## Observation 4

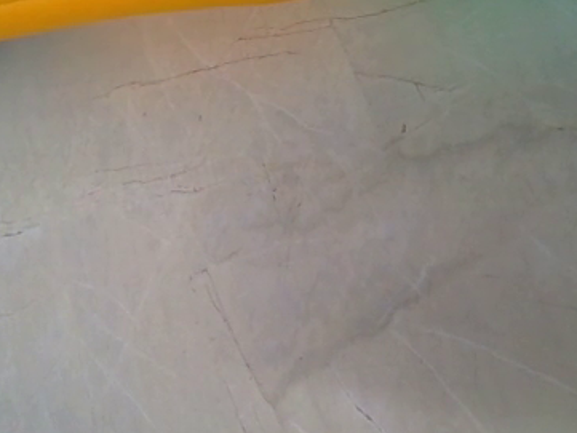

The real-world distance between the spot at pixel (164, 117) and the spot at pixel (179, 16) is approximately 32 mm.
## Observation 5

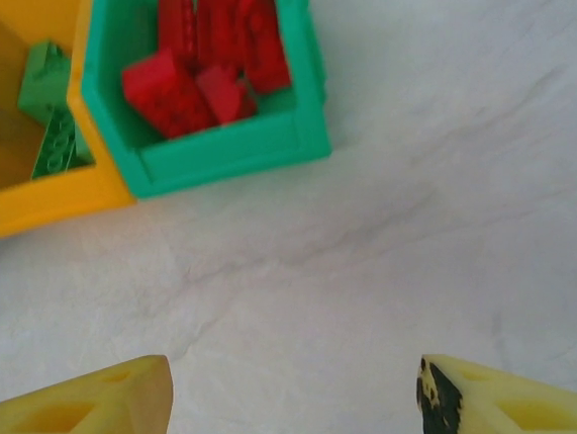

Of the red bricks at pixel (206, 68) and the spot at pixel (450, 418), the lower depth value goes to the spot at pixel (450, 418).
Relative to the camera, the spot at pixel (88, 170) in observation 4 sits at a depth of 206 mm.
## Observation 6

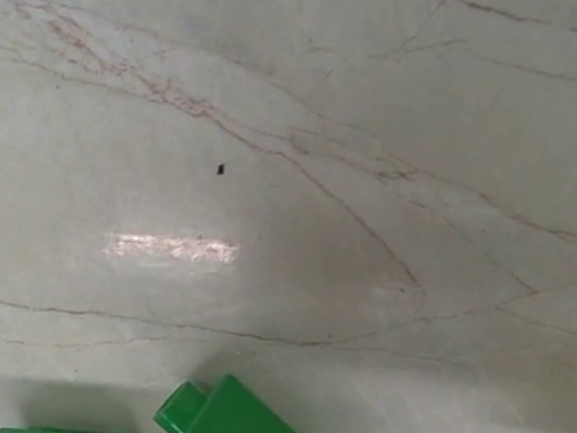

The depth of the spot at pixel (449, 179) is 95 mm.
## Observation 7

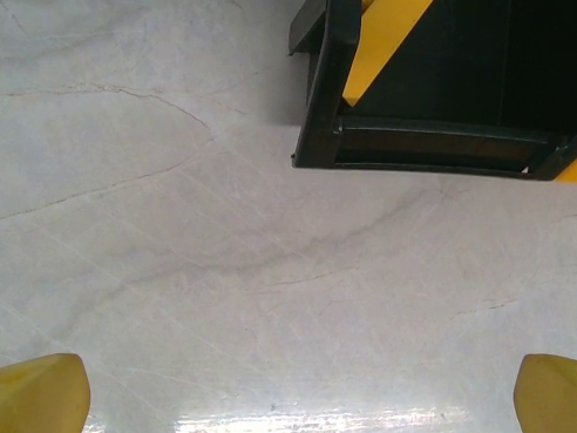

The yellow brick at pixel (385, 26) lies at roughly 179 mm from the camera.
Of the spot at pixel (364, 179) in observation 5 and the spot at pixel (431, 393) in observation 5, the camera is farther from the spot at pixel (364, 179) in observation 5.
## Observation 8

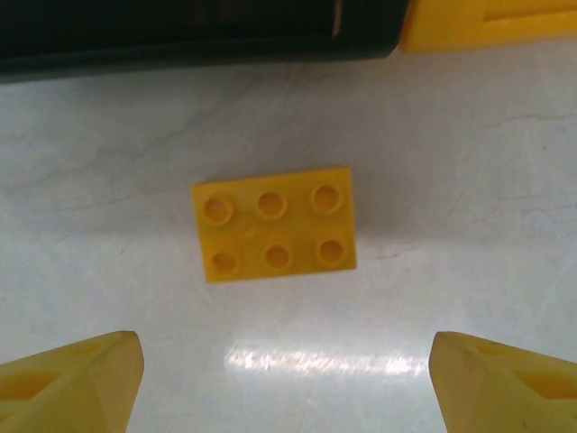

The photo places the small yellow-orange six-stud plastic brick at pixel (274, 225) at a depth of 107 mm.
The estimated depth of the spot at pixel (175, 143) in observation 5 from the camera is 216 mm.
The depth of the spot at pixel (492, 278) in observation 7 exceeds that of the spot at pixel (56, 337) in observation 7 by 35 mm.
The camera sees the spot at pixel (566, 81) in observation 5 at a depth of 213 mm.
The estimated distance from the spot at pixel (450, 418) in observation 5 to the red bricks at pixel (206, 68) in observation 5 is 253 mm.
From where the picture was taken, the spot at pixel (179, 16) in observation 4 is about 200 mm away.
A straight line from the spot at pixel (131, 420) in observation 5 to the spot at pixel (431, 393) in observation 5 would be 61 mm long.
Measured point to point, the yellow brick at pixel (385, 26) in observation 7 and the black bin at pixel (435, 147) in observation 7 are 52 mm apart.
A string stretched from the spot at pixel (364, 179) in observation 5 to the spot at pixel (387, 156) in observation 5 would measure 19 mm.
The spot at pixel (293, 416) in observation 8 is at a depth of 142 mm.
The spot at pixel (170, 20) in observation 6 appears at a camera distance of 99 mm.
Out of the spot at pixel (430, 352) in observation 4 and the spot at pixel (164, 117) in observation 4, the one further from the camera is the spot at pixel (164, 117) in observation 4.
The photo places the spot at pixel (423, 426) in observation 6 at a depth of 111 mm.
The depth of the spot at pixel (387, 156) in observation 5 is 230 mm.
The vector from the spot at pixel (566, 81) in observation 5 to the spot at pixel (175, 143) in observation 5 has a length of 213 mm.
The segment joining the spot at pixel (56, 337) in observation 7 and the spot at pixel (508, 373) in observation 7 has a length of 231 mm.
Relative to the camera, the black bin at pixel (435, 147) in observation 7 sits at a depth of 185 mm.
